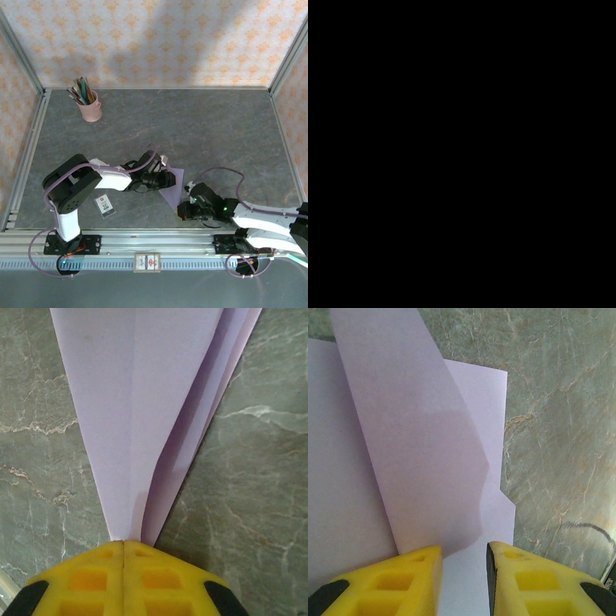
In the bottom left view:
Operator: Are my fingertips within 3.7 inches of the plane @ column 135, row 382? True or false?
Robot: True
